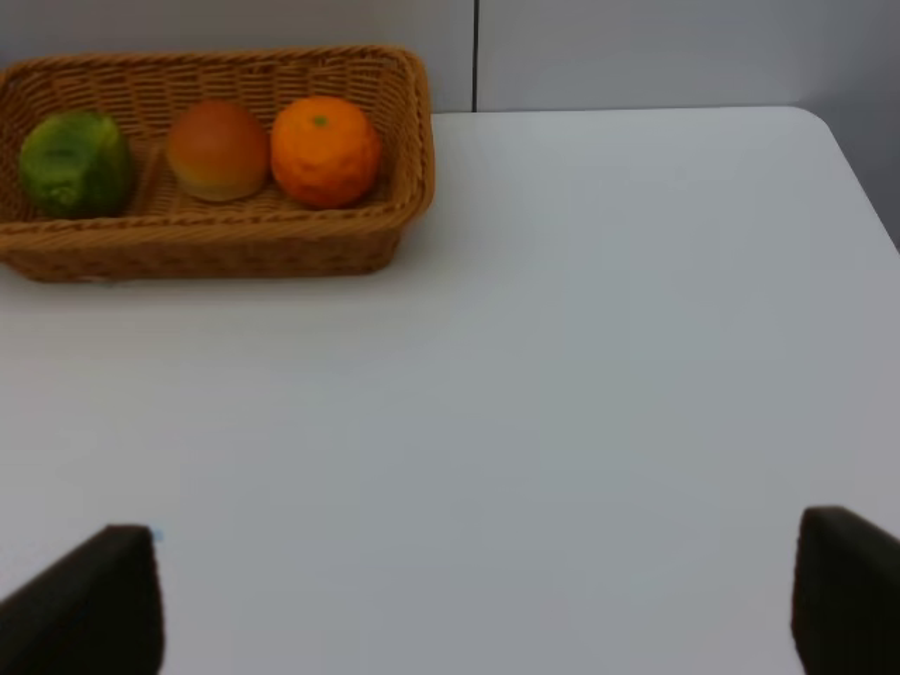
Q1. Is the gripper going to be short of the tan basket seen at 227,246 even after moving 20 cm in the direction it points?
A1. yes

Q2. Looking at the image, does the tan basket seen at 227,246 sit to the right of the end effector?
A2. no

